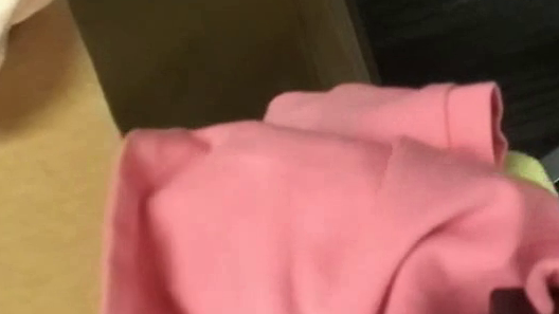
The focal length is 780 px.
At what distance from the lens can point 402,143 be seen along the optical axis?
18.7 cm

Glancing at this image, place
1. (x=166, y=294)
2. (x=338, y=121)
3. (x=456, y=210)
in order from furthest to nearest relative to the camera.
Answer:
(x=338, y=121), (x=166, y=294), (x=456, y=210)

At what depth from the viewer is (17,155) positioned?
1.248 ft

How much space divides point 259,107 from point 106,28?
0.465 ft

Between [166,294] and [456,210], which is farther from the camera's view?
[166,294]

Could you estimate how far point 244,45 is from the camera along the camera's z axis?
0.495 meters

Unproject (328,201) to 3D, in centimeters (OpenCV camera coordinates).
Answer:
(1.2, 1.0, 18.2)

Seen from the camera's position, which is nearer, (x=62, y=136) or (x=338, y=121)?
(x=338, y=121)

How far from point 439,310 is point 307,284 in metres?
0.033

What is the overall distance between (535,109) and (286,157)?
1.124m

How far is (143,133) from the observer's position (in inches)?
8.39

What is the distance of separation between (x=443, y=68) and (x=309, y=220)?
3.740ft

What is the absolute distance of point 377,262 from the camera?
169 mm

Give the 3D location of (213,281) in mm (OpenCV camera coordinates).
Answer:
(-16, 31, 192)

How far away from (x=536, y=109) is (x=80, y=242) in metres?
1.004

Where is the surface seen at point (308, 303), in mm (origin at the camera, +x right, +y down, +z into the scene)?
(7, 34, 177)

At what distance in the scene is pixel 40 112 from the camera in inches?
14.55

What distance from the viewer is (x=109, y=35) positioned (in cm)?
37.1

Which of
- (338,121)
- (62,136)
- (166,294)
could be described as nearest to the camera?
(166,294)

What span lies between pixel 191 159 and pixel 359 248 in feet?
0.192

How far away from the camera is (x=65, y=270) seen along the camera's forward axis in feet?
1.266

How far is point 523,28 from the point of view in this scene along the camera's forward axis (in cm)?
121.7

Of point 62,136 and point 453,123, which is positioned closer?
point 453,123
